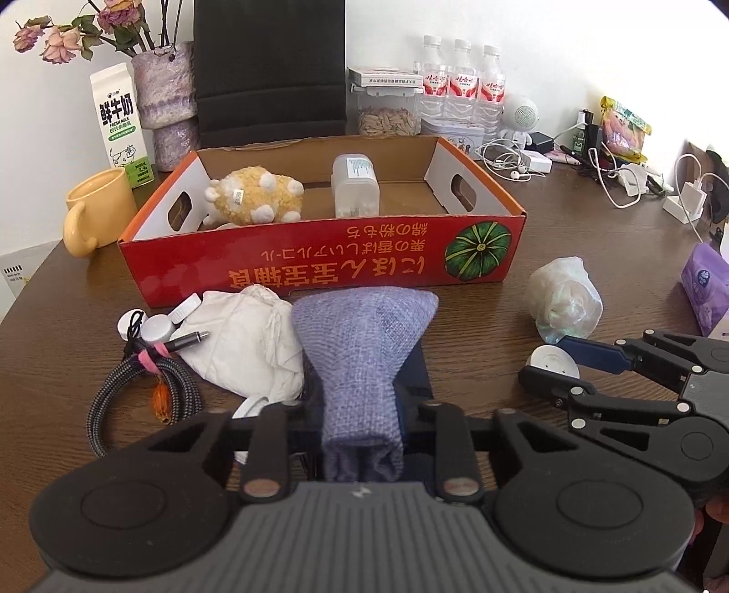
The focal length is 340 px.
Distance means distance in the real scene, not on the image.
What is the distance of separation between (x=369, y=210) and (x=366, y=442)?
25.2 centimetres

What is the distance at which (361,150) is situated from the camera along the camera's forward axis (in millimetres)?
407

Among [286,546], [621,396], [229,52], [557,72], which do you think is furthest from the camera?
[557,72]

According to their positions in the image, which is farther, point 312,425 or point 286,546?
point 312,425

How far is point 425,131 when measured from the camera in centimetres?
53.2

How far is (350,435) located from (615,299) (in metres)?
0.329

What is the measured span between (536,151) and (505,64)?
0.205 metres

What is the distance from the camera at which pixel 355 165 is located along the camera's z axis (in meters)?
0.314

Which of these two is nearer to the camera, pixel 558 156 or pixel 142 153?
pixel 142 153

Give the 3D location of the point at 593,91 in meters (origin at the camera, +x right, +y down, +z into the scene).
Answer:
(0.554, -0.511, 0.551)

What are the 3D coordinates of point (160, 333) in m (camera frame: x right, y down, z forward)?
(-0.154, 0.022, 0.226)

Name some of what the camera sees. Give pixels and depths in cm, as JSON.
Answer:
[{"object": "tabletop", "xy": [570, 237], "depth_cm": 36.6}]

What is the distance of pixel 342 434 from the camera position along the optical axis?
9.6cm

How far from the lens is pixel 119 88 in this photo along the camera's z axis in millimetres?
357

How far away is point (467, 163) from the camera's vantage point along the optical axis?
1.107 ft

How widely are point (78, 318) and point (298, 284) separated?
0.231m

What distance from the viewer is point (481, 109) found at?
1.829 feet

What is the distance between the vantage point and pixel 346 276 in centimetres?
26.4
